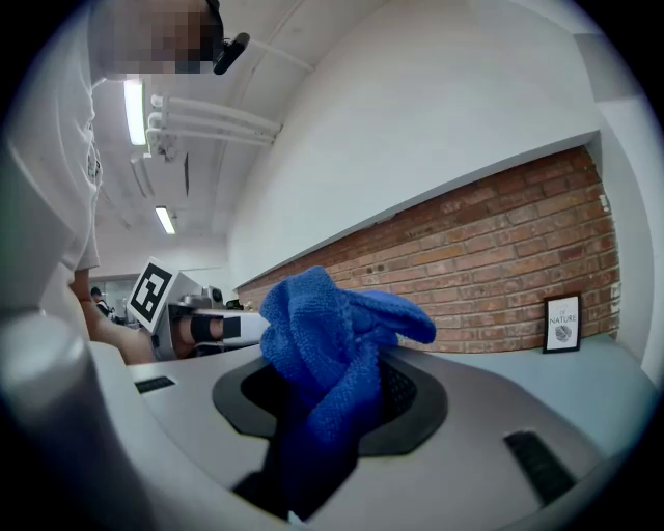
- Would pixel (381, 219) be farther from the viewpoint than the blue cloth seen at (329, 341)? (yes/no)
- Yes
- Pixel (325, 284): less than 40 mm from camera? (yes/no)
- No
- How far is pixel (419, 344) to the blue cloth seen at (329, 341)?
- 783 mm
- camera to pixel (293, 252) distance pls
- 1172 mm
